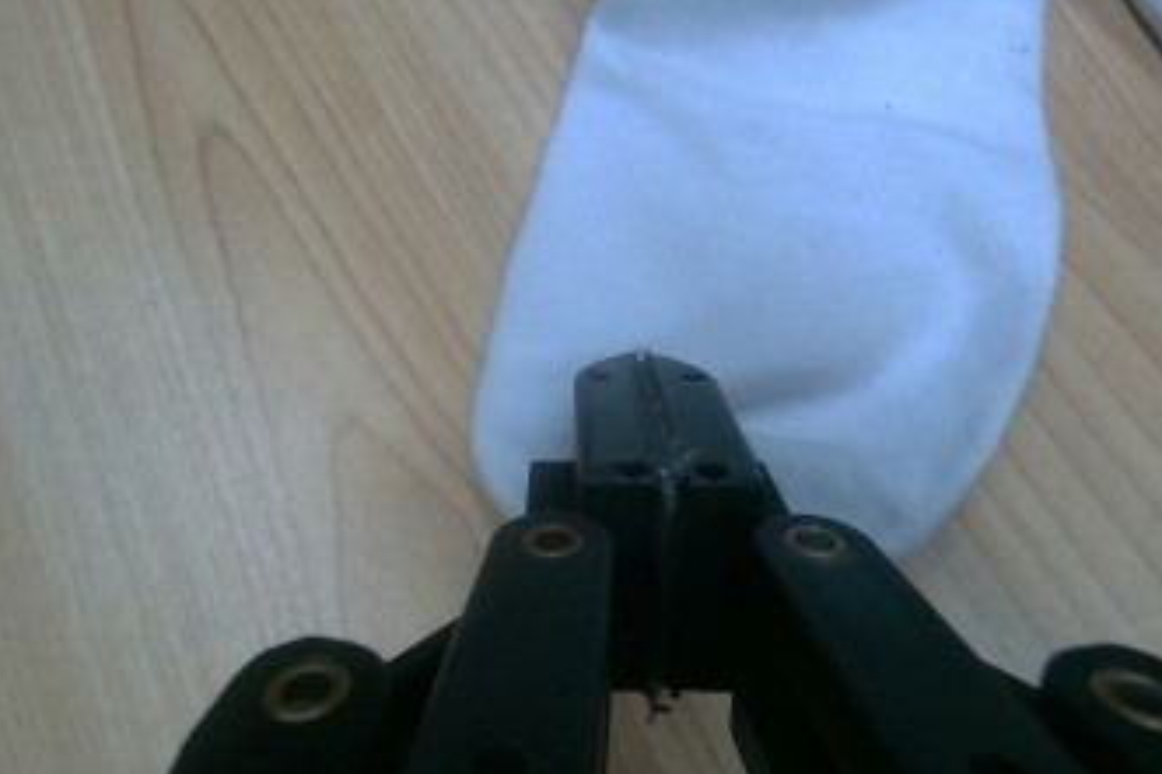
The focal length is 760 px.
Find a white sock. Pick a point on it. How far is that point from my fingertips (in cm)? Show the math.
Where the fingertips would meet: at (622, 432), depth ~ 11.2 cm
White sock: at (792, 222), depth ~ 12.4 cm
Ahead = object depth - fingertip depth = 12.4 - 11.2 = 1.2 cm
Right of the fingertips ~ 2.9 cm
Down from the fingertips ~ -3.4 cm
Straight-line distance = sqrt(ahead**2 + right**2 + down**2) = sqrt(1.2**2 + 2.9**2 + (-3.4)**2) = 4.6 cm
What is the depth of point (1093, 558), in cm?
11.3
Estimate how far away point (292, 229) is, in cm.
12.6
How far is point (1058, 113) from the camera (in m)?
0.136
